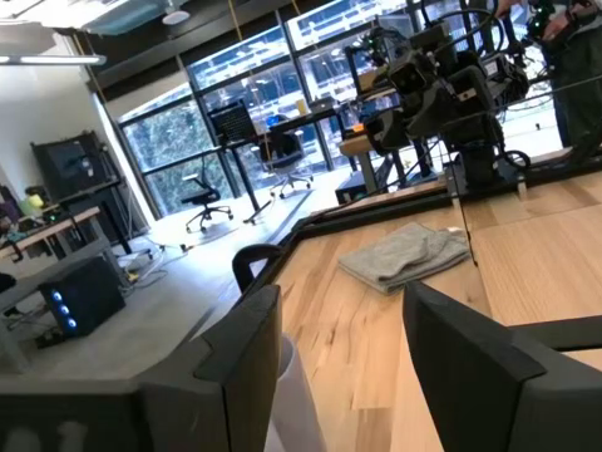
- The spot at pixel (449, 92) vs the spot at pixel (147, 283): is the first one nearer the camera? True or false?
= True.
- From the spot at pixel (53, 24), how far is the spot at pixel (94, 237), in metres? Digits only.
= 2.69
- What's the distance from my viewpoint to the spot at pixel (207, 265), in metres? Digits only.
= 4.27
